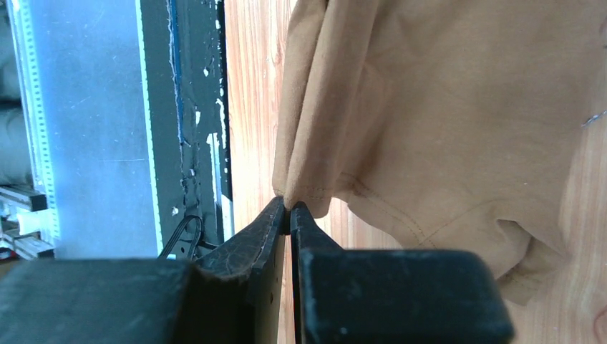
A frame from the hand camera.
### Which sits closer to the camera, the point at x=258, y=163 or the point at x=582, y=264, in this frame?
point at x=582, y=264

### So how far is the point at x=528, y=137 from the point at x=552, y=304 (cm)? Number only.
8.6

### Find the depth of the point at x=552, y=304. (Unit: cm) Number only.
15.5

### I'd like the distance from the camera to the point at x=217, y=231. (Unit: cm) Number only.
30.1

